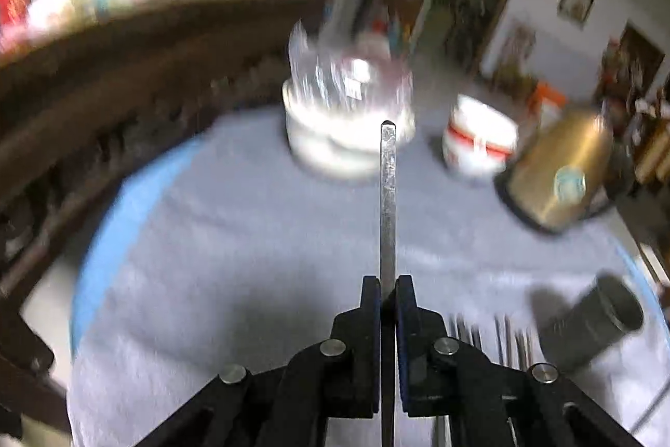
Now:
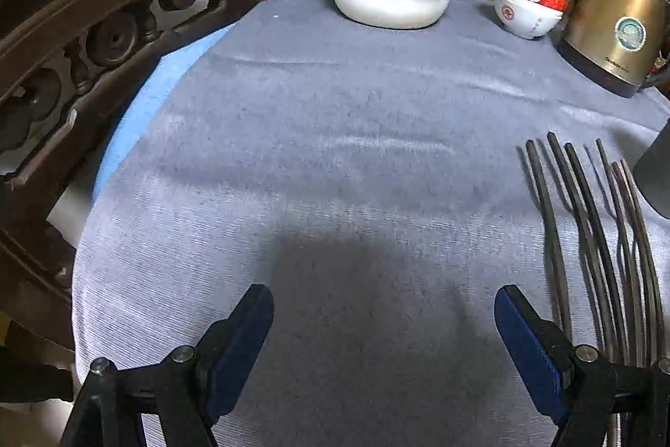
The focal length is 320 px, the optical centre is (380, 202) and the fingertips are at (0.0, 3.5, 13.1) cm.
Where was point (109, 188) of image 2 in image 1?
[88, 337]
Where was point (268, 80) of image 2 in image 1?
[218, 244]
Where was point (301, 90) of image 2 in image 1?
[247, 261]
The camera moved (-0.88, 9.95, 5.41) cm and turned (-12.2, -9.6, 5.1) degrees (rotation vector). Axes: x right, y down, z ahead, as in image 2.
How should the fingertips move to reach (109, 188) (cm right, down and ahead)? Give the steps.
Same point in image 1: (88, 337)
Lens distortion: too large to triangulate
Depth ≈ 16.5 cm
Right of the camera ≈ -19.1 cm
Down from the camera ≈ -1.0 cm
Offset = (right, down, depth) − fingertips = (-19.1, -1.0, 16.5) − (0.0, 3.5, 13.1) = (-19.1, -4.5, 3.4) cm
Between the fingers? no
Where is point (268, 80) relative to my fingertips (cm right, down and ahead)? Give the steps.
Same point in image 1: (218, 244)
Lens distortion: too large to triangulate
Depth ≈ 25.7 cm
Right of the camera ≈ -10.0 cm
Down from the camera ≈ -10.9 cm
Offset = (right, down, depth) − fingertips = (-10.0, -10.9, 25.7) − (0.0, 3.5, 13.1) = (-10.0, -14.4, 12.6) cm
Between the fingers? no
